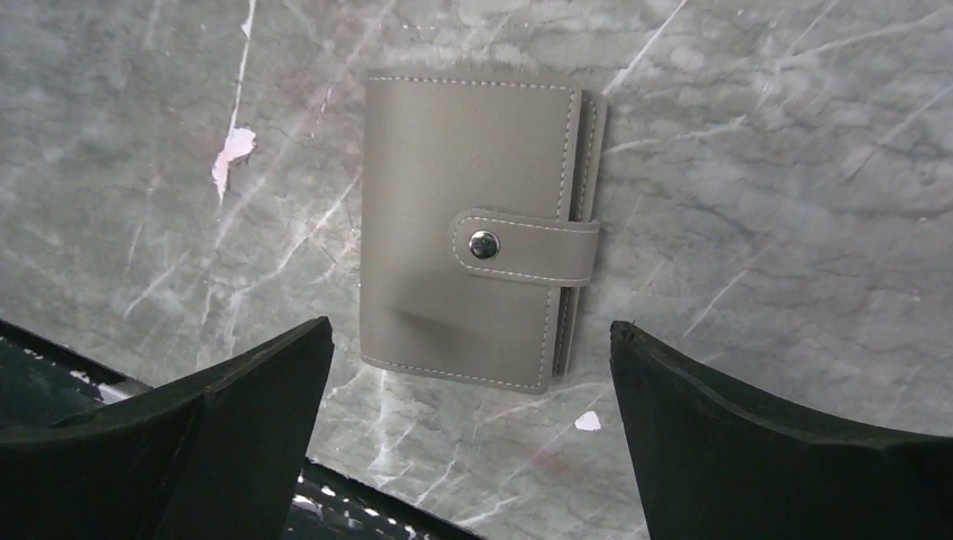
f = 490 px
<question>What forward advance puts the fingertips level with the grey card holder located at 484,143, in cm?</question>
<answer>4.7</answer>
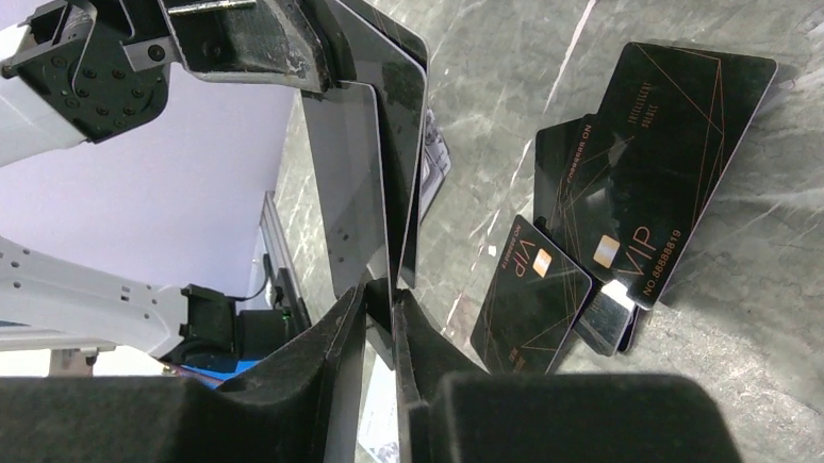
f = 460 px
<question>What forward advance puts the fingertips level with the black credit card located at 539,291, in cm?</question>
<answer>3.4</answer>
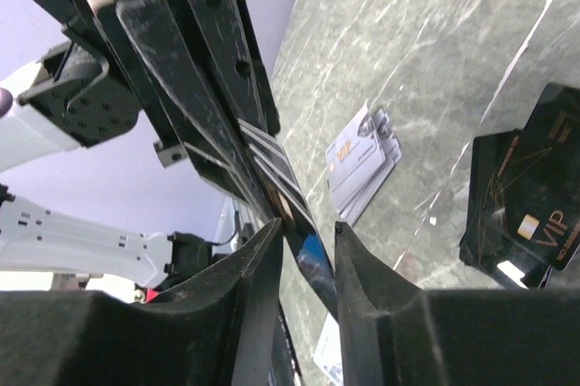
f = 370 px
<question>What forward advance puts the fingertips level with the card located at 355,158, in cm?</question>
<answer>16.7</answer>
